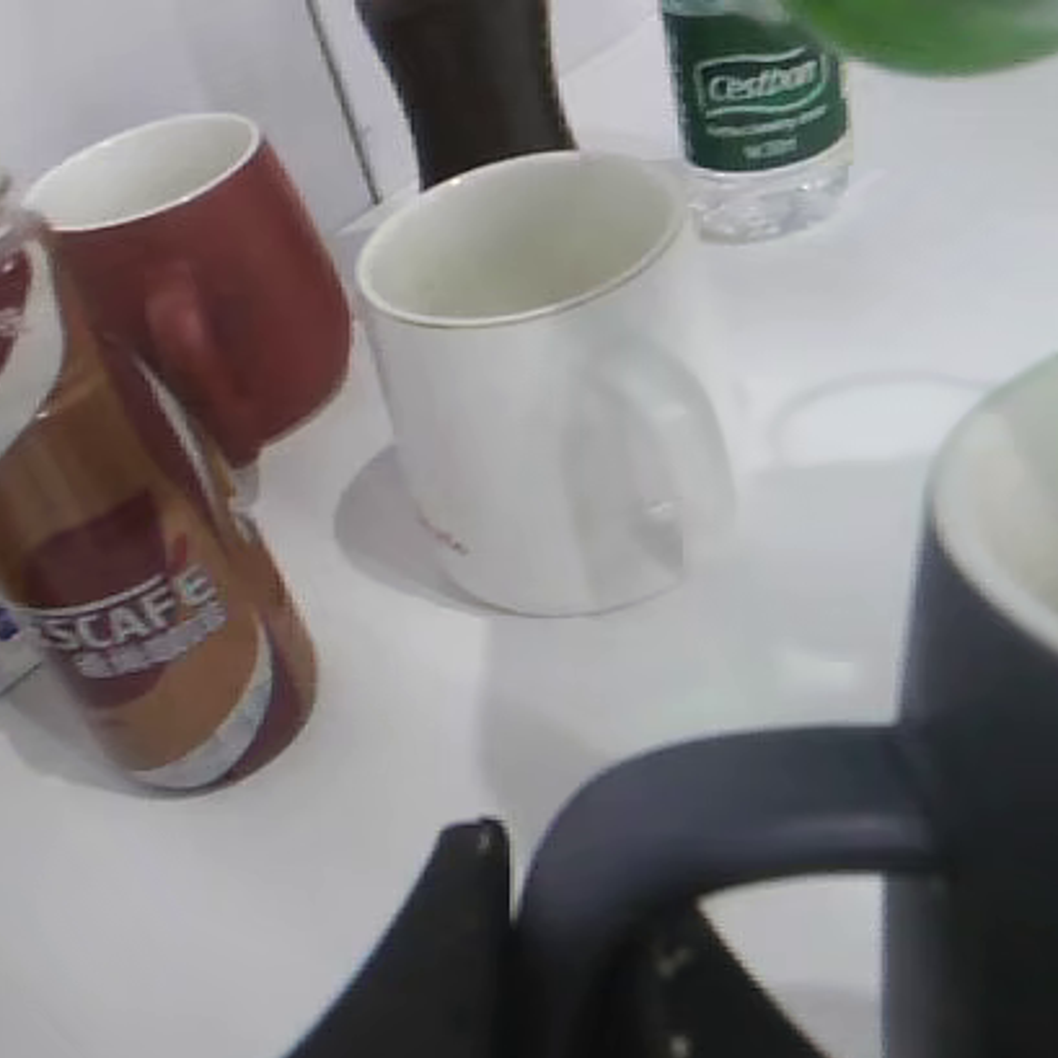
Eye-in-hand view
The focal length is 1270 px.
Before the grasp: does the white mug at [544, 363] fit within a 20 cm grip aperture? yes
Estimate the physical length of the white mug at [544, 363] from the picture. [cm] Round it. 12 cm
